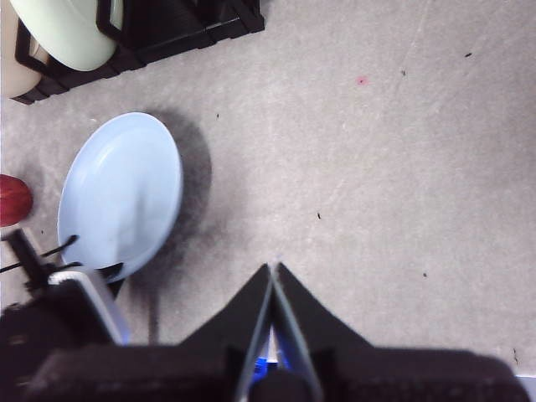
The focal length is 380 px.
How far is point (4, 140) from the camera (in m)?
0.58
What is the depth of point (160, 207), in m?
0.43
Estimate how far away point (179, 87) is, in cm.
44.6
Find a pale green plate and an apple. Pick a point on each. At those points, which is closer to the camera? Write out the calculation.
Pale green plate: pixel (63, 29), depth ≈ 36.7 cm
Apple: pixel (12, 201), depth ≈ 49.1 cm
Depths: 36.7 < 49.1
Closer to the camera: pale green plate
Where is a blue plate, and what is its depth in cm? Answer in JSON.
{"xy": [121, 192], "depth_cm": 46.1}
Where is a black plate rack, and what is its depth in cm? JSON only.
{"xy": [180, 26], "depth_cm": 44.7}
